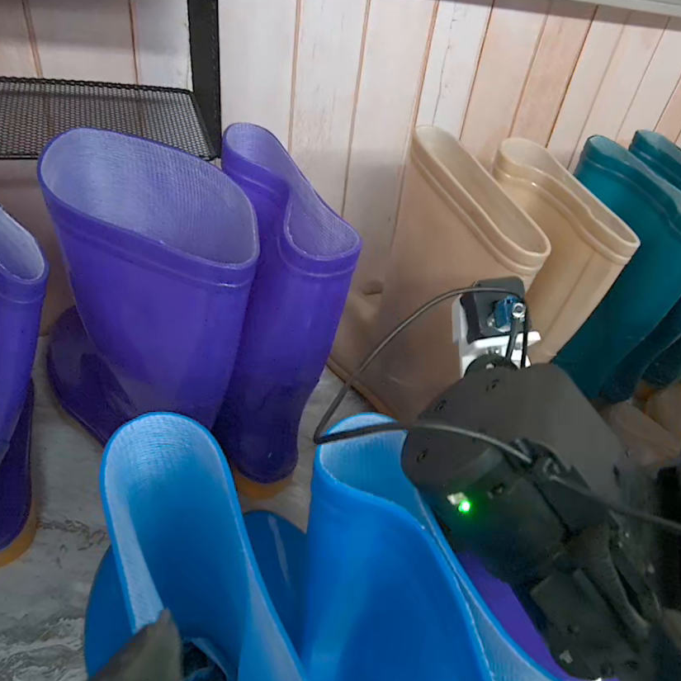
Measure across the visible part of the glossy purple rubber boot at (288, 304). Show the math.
Real size ≈ 25.2 cm
Opposite edges: (282, 478), (293, 160)
Size in the image = sqrt((293 - 282)^2 + (478 - 160)^2) = 318 px
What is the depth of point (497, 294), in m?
0.292
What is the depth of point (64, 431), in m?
0.504
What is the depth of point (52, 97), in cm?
41.7
